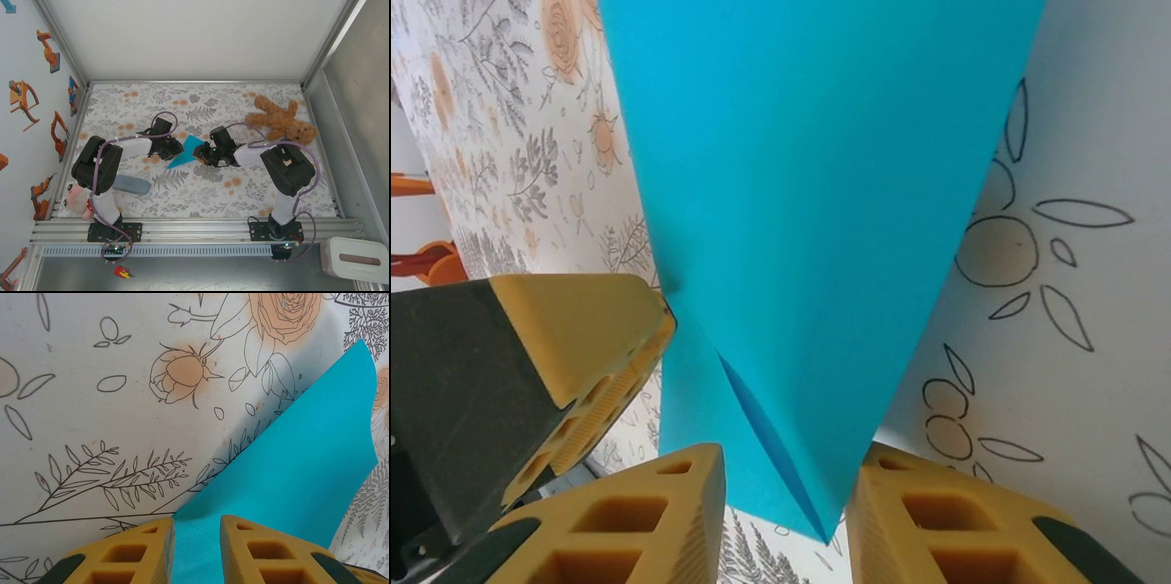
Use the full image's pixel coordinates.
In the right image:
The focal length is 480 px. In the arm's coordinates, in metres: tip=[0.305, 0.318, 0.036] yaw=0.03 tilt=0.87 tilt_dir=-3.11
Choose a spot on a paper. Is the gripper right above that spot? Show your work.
Paper: at (818, 183)
Spot straight below the gripper: (822, 440)
Gap right in the picture ≈ -0.010 m
Gap up in the picture ≈ 0.051 m
Picture right, in the arm's axes = (cos(yaw), sin(yaw)) = (cos(0.03), sin(0.03)) = (1.000, 0.030)
Picture up, in the arm's axes = (-sin(yaw), cos(yaw)) = (-0.030, 1.000)
Move = gap right * picture right + gap up * picture up = -0.010 * (1.000, 0.030) + 0.051 * (-0.030, 1.000) = (-0.012, 0.051) m
Target = tip + move = (0.305, 0.318) + (-0.012, 0.051) = (0.293, 0.369) m
Distance to move = sqrt((-0.012)^2 + 0.051^2) = 0.052 m
Lined up (within 0.02 m)? 0.052 >= 0.02, so no
